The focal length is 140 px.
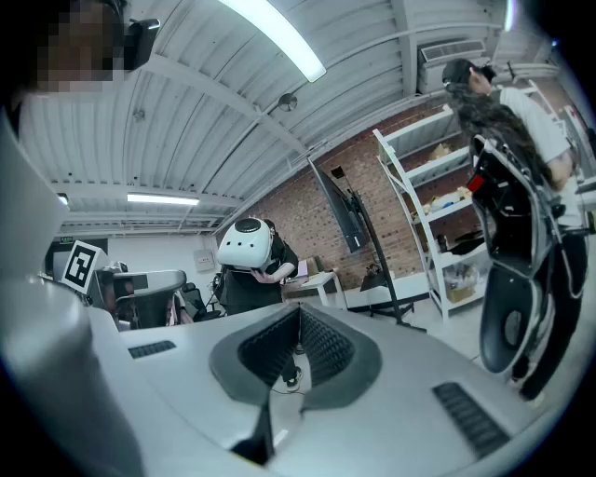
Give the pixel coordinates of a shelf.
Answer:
(432, 211)

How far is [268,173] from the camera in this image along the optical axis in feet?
8.960

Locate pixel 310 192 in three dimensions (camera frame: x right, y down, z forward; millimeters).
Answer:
(192, -730, 2273)

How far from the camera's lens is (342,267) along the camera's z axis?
2017 mm

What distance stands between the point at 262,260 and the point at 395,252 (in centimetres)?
167.6

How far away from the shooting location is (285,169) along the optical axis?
2.411 meters

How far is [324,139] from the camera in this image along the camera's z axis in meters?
1.938

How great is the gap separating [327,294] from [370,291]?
2.226ft

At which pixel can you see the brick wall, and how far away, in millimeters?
(295, 212), 2441 millimeters

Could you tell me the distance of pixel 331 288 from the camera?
2114 millimetres

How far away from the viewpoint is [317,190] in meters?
2.204

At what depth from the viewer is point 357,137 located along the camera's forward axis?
1783mm

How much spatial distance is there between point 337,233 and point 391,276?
967 millimetres

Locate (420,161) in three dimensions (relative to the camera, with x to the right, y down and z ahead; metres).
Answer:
(1.555, -0.956, 1.338)

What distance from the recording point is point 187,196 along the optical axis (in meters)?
2.255

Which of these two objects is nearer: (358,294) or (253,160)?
(358,294)

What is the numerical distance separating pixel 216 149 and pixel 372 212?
7.901ft

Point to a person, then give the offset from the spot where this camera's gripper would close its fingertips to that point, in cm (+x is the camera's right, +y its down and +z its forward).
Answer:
(256, 279), offset (-27.9, 24.3, 79.6)

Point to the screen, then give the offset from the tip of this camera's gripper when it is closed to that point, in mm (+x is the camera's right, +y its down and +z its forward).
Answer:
(339, 216), offset (246, -169, 702)

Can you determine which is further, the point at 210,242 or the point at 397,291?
the point at 210,242

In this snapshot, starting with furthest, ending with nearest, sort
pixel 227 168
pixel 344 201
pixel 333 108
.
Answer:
pixel 227 168 → pixel 333 108 → pixel 344 201
